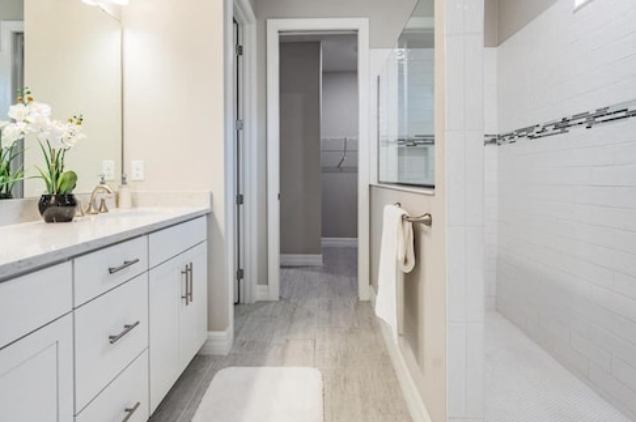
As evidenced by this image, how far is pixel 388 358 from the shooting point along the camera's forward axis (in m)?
2.13

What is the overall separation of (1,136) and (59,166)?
0.80ft

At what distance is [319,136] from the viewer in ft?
14.2

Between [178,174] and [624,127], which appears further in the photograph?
[178,174]

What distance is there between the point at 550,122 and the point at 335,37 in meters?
2.77

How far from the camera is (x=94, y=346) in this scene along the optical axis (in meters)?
1.08

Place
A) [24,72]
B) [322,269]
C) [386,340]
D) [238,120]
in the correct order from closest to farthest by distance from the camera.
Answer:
[24,72] → [386,340] → [238,120] → [322,269]

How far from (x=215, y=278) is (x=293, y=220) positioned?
2.37m

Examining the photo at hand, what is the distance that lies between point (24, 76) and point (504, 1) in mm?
3204

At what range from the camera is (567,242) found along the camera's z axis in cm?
208

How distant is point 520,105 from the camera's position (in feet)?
8.29

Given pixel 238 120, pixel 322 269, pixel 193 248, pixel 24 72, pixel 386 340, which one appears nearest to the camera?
pixel 24 72

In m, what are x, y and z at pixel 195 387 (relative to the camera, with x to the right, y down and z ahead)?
(-0.60, 0.86, 1.85)

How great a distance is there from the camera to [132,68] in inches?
83.4

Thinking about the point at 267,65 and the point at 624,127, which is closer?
the point at 624,127

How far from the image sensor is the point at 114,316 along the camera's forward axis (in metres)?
1.18

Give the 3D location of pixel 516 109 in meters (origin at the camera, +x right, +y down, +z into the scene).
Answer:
(1.42, -0.74, 2.58)

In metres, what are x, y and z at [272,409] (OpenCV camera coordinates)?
(-0.20, 0.86, 1.66)

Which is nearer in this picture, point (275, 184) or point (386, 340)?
point (386, 340)

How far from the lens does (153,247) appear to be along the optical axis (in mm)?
1460

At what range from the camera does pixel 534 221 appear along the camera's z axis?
2405 mm

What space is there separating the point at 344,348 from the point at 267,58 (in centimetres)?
232

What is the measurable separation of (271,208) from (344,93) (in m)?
3.18
